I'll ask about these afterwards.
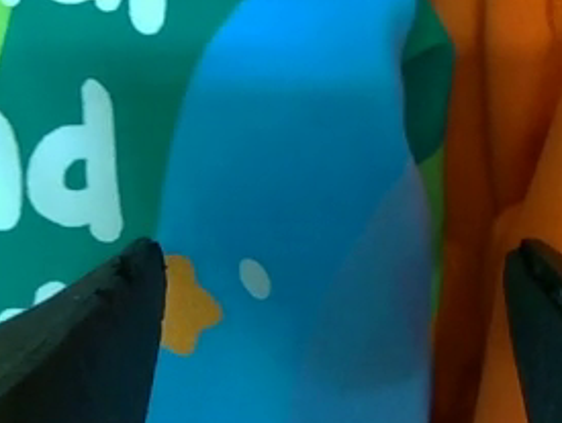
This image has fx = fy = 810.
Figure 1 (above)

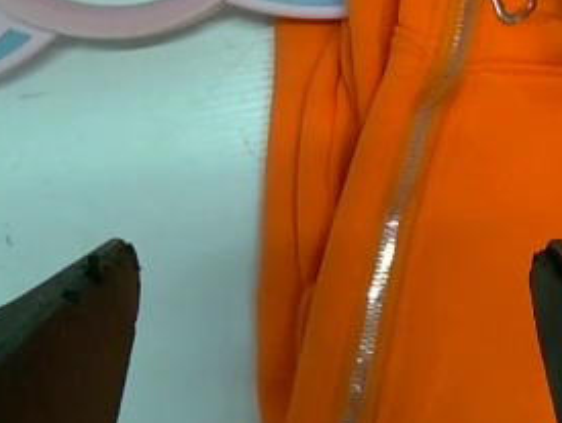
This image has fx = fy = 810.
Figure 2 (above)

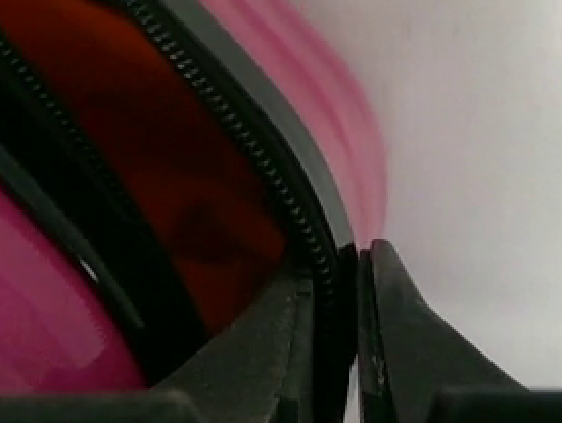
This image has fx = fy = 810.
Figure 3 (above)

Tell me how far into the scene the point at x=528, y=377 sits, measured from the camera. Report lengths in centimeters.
24.5 cm
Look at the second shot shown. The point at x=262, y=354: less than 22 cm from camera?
no
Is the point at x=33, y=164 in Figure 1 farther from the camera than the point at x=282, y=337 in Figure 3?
yes
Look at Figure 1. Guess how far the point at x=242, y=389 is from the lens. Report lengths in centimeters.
15.9 cm
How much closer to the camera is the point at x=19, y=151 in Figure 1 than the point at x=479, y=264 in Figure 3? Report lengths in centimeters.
8.3 cm
